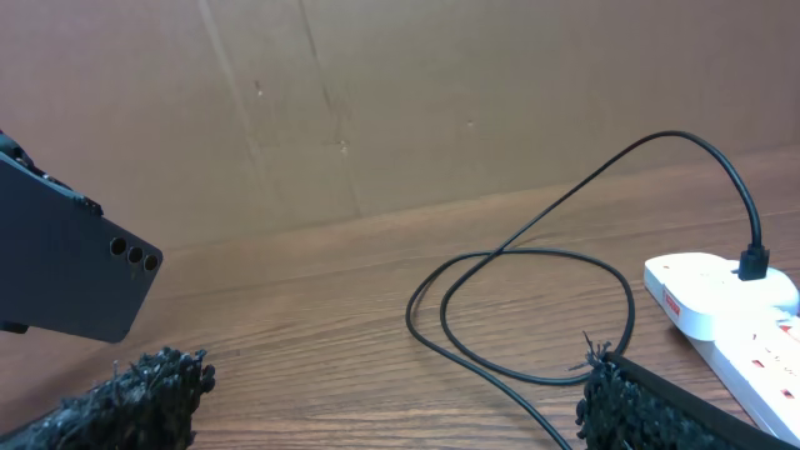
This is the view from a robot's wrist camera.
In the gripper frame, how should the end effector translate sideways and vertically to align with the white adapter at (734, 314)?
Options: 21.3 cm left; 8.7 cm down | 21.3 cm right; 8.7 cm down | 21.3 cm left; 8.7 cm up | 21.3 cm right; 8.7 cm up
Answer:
21.3 cm right; 8.7 cm down
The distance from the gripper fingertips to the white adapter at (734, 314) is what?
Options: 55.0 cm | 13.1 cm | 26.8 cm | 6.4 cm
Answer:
26.8 cm
